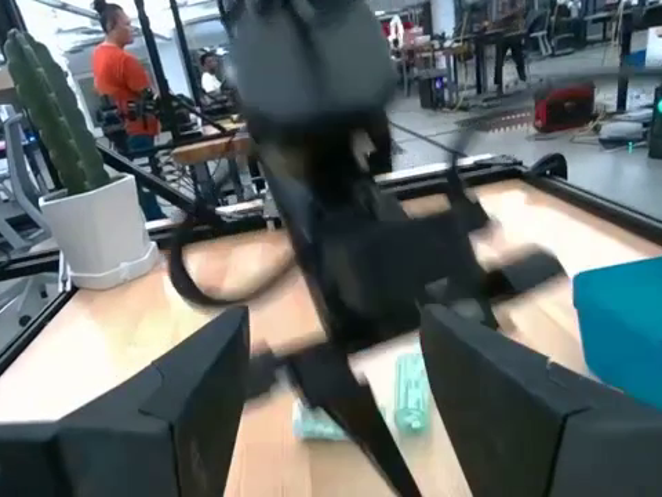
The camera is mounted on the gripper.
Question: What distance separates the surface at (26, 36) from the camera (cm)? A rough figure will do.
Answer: 57 centimetres

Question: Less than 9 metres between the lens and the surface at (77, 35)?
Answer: Yes

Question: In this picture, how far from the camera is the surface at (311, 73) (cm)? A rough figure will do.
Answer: 17 centimetres

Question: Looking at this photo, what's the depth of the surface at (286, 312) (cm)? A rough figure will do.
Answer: 49 centimetres

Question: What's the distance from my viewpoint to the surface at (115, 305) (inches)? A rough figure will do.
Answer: 23 inches

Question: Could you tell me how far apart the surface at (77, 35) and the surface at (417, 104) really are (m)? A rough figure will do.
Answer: 3.65 metres

